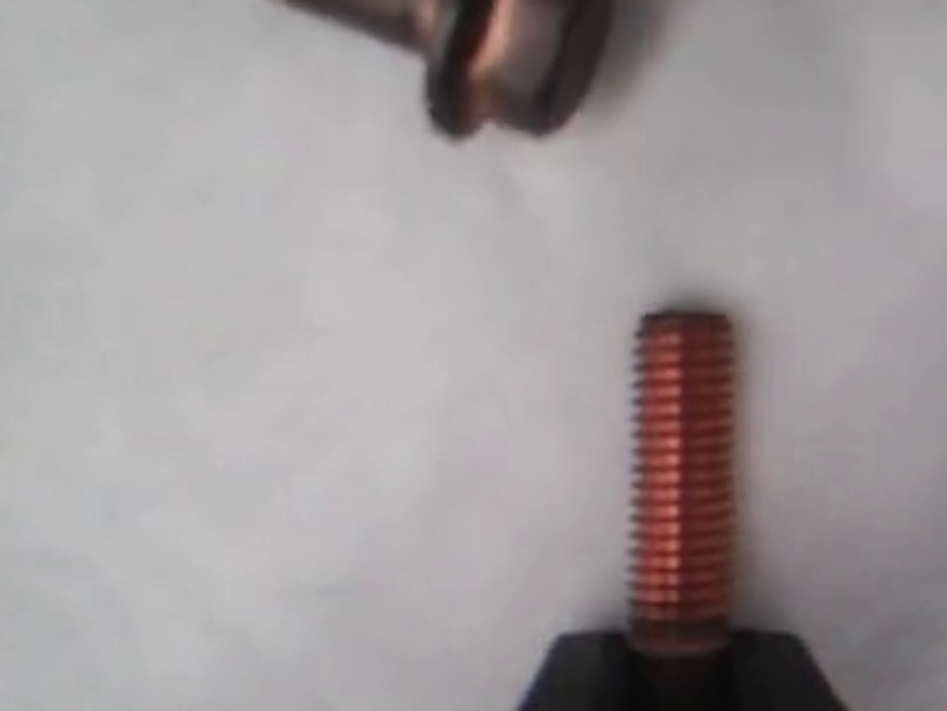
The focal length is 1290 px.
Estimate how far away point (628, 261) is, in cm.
11.6
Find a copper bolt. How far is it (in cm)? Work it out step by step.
Position in the image: (683, 473)
Edge pixels: (681, 631), (688, 311)
Apparent size = √((688 − 681)² + (631 − 311)²) = 320 px
Actual size ≈ 2.8 cm
Depth = focal length × actual size ÷ apparent size = 1290 × 2.8 ÷ 320 = 11.3 cm
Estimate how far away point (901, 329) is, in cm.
11.5
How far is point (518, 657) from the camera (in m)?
0.124
